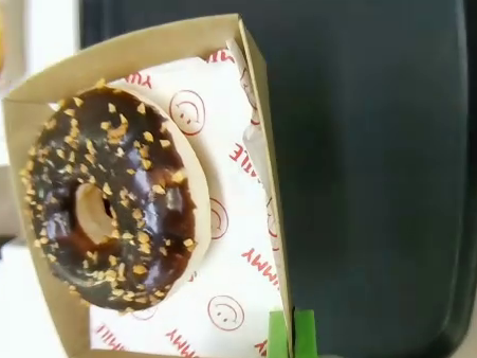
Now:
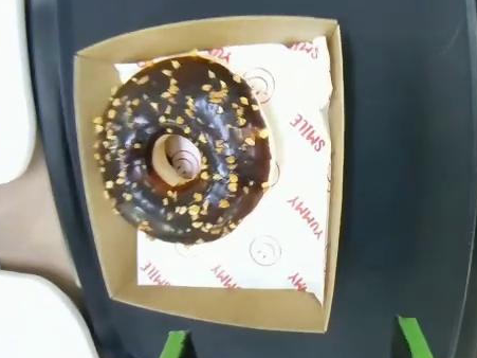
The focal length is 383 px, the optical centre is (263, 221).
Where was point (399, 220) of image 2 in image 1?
[399, 195]
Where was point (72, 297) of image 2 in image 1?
hidden
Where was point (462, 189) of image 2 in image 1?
[452, 169]
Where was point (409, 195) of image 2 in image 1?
[408, 173]
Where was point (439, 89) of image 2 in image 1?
[433, 87]
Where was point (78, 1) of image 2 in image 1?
[126, 0]
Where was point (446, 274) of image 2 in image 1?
[440, 242]
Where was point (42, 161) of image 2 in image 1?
hidden
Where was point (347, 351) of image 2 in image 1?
[354, 313]
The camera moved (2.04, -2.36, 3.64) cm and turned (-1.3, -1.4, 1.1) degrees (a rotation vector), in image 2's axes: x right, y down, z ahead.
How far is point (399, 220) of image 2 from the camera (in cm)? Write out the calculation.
In image 1: (399, 195)
Lens distortion: too large to triangulate
Depth by eye: about 19.5 cm
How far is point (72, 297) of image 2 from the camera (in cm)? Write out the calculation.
In image 1: hidden, so can't triangulate
Depth by eye: about 28.1 cm
